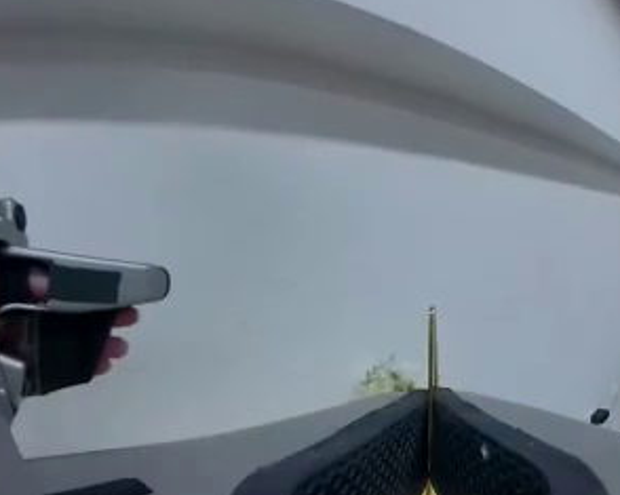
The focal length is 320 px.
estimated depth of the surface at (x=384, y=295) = 57 cm
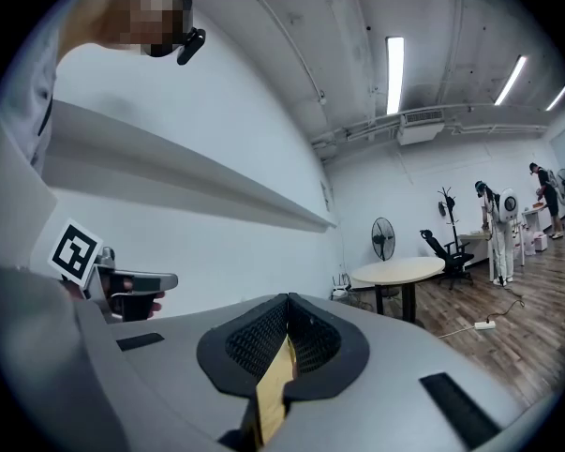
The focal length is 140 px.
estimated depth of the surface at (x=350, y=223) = 287 cm
